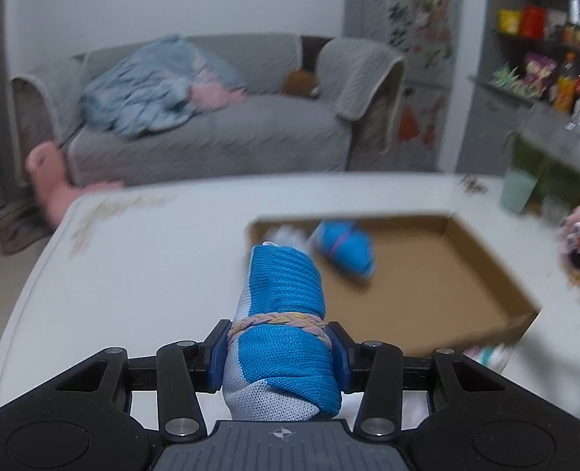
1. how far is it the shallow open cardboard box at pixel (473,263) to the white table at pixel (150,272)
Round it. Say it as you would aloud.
Forty-six centimetres.
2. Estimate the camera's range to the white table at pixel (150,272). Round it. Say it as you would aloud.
Forty-one centimetres.
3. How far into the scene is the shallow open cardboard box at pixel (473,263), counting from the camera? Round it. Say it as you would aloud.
Forty-four centimetres.
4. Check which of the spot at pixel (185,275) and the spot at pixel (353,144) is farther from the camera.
The spot at pixel (353,144).
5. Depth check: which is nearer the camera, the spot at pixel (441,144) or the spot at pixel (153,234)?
The spot at pixel (153,234).
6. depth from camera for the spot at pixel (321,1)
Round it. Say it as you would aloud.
One hundred sixty-one centimetres.
